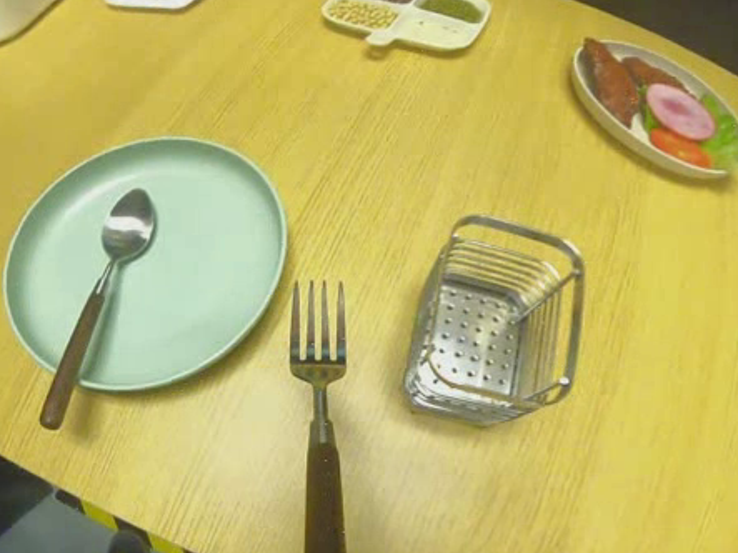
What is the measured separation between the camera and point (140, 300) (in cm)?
29.7

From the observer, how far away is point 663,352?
11.96 inches

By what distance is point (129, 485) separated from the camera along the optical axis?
27.0cm

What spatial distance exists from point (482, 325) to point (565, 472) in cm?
10.9

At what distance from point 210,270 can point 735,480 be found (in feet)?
1.222

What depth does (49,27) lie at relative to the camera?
386 mm

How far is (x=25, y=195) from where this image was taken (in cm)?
31.9

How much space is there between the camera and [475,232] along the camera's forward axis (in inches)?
12.41

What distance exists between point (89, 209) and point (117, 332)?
9.4cm

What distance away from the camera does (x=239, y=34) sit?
37.9 cm

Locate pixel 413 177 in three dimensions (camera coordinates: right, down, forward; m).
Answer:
(0.028, -0.070, 0.328)

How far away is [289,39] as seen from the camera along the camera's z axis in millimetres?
379

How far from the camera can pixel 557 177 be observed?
337 mm

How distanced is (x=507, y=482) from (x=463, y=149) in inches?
9.17

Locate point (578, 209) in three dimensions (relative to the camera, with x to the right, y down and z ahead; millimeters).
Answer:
(131, -54, 327)

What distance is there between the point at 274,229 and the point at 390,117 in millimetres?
120

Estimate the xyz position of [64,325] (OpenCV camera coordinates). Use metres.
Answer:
(-0.177, 0.025, 0.284)

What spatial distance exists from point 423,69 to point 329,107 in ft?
0.280
